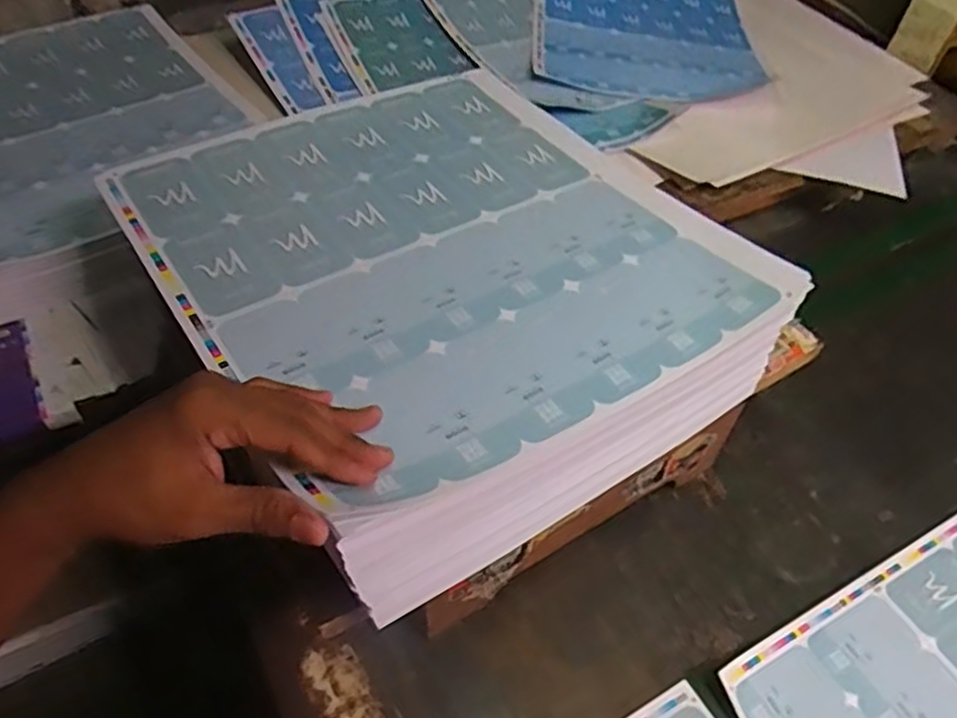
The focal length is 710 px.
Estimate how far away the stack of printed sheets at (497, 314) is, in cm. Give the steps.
Edge pixels: (340, 569), (804, 270)
Real size ≈ 43.2 cm
Apparent size = √((804 - 340)² + (569 - 270)²) = 552 px
Depth = focal length · real size / apparent size = 710 · 43.2 / 552 = 55.6 cm
